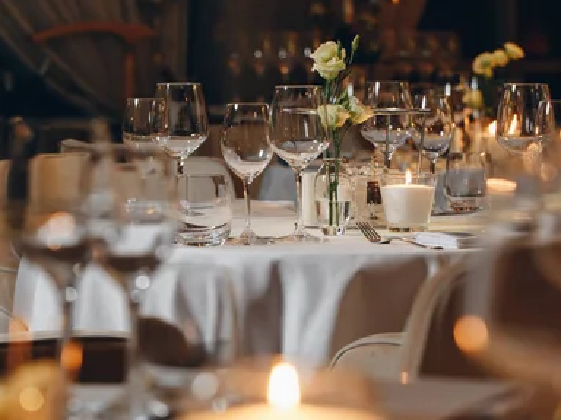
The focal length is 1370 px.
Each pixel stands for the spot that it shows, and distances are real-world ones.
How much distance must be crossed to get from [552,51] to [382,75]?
61.5 inches

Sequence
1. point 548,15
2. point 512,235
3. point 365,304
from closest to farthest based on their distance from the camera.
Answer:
point 512,235
point 365,304
point 548,15

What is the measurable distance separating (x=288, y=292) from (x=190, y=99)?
0.65 meters

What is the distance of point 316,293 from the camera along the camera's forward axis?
2.41 meters

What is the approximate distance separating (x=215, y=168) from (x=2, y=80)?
3.64m

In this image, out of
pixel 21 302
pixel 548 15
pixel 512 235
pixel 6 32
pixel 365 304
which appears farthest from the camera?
pixel 548 15

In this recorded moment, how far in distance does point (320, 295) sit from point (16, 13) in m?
5.28

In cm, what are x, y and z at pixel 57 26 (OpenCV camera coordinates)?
(-121, -100, 741)

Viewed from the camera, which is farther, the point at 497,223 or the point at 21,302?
the point at 21,302

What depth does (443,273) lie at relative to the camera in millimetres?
1521

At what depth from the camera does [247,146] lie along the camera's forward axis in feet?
8.62

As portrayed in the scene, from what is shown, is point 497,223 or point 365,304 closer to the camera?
point 497,223

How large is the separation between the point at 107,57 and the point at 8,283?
12.6 feet

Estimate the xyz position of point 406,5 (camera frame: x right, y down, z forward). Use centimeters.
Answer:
(78, -127, 845)

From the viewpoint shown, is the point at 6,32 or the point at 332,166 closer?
the point at 332,166

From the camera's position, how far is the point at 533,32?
8884mm

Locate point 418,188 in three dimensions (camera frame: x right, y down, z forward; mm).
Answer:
(270, -41, 2674)

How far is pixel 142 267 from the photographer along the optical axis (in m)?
1.01

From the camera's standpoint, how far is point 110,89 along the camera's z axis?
7.58 metres

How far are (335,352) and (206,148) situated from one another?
322 cm

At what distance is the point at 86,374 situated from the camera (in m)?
1.77

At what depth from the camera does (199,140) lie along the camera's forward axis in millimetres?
2903

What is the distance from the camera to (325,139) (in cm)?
262
